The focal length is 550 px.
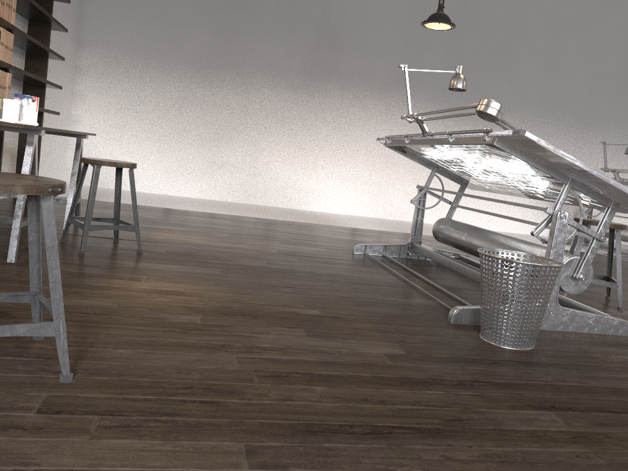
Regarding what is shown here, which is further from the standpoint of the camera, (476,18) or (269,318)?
(476,18)

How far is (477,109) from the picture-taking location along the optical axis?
2.39 metres

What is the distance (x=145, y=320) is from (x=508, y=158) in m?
1.96

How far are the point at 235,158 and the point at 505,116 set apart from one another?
12.9ft

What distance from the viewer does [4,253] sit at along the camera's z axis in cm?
282

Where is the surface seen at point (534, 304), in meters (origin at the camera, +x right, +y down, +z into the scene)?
(0.89, 0.28, 2.25)

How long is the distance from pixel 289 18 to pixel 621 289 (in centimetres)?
533

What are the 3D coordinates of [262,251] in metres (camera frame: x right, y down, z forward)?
(-0.36, 0.11, 3.83)

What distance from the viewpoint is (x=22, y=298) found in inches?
66.4

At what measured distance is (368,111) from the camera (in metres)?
7.47

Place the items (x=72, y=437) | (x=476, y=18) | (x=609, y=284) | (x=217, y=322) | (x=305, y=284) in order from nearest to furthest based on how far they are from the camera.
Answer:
(x=72, y=437) < (x=217, y=322) < (x=305, y=284) < (x=609, y=284) < (x=476, y=18)

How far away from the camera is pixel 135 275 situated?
2.70 meters

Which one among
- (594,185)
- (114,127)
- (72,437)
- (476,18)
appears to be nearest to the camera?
(72,437)

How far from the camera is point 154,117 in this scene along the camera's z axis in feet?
22.8

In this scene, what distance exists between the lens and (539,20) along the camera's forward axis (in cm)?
775

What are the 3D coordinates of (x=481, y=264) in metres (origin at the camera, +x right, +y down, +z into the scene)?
(0.74, 0.13, 2.46)

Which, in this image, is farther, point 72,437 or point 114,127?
point 114,127

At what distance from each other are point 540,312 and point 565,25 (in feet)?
23.1

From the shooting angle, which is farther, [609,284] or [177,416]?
[609,284]

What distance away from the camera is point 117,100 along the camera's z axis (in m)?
6.84

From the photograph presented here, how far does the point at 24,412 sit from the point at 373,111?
670cm

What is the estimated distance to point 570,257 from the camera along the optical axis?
9.05 feet

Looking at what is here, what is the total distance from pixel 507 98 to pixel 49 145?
607cm
